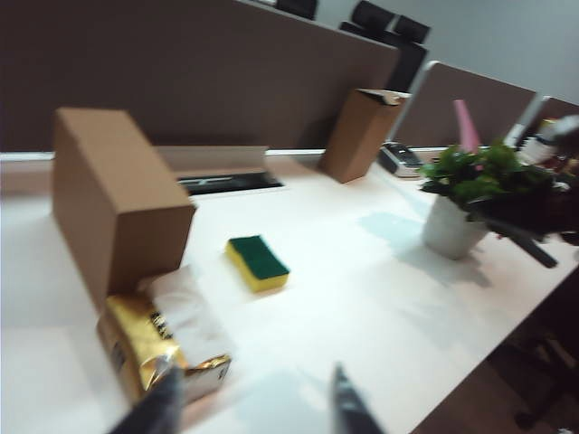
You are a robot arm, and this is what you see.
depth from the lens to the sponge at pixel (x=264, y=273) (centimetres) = 66.3
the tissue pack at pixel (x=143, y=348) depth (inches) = 17.4
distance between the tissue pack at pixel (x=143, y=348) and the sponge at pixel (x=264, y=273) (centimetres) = 25.4
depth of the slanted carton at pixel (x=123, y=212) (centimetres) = 42.8
